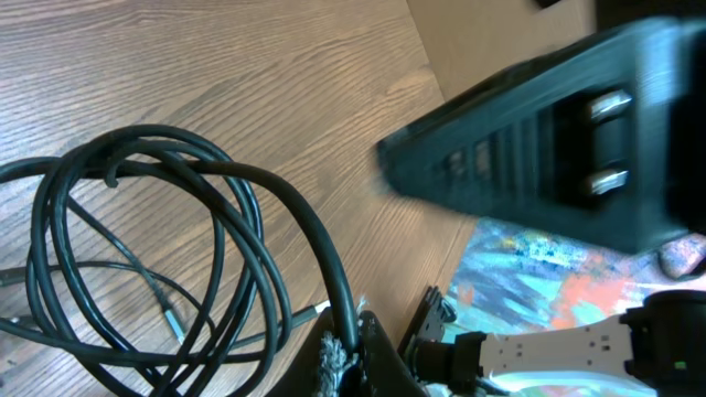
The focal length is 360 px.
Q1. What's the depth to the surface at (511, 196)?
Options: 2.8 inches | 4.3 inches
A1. 4.3 inches

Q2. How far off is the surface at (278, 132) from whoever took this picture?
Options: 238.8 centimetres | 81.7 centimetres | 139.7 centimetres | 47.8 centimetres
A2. 47.8 centimetres

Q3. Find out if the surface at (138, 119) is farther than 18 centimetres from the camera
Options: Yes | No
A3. Yes

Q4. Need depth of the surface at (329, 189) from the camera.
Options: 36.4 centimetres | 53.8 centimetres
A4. 53.8 centimetres

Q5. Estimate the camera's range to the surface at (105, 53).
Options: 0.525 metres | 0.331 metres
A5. 0.331 metres

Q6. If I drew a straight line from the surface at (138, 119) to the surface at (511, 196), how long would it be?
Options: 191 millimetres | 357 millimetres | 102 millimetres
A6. 357 millimetres

